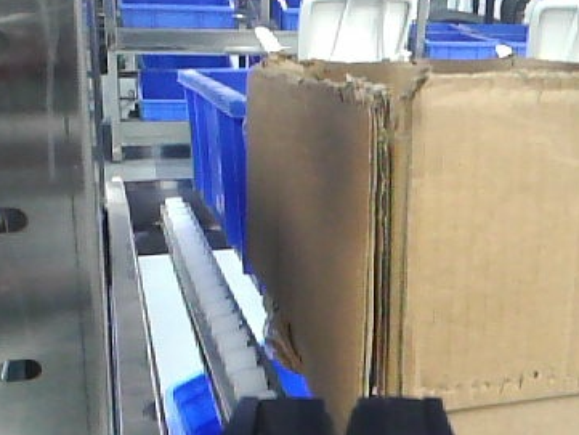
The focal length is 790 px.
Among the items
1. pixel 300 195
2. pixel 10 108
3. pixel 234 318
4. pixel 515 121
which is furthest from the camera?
pixel 234 318

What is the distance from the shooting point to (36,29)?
0.697 ft

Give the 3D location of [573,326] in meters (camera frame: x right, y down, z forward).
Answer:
(0.123, 0.047, 0.340)

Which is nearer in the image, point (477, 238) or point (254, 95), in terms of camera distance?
point (477, 238)

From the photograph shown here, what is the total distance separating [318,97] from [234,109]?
25.4 centimetres

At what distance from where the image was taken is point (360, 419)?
0.341 ft

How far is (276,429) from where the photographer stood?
10.5cm

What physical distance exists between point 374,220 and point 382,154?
0.027m

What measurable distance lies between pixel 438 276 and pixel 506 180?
4.7 centimetres

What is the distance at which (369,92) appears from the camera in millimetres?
315

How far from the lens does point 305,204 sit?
0.402 metres

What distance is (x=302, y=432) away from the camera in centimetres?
10.4

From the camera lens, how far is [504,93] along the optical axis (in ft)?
0.995

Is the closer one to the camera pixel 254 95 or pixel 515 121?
pixel 515 121

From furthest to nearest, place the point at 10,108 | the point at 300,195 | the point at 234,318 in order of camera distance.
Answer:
the point at 234,318, the point at 300,195, the point at 10,108

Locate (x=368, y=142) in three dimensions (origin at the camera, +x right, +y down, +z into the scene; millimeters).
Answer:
(31, -30, 311)

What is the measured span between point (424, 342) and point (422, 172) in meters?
0.071

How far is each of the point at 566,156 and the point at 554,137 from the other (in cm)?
1.1

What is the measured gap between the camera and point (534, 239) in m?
0.323

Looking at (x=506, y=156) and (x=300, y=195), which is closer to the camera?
(x=506, y=156)

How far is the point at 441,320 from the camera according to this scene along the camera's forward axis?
1.048 ft

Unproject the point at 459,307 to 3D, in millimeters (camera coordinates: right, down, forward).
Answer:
(69, 37, 320)

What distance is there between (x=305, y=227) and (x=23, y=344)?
18.6 cm
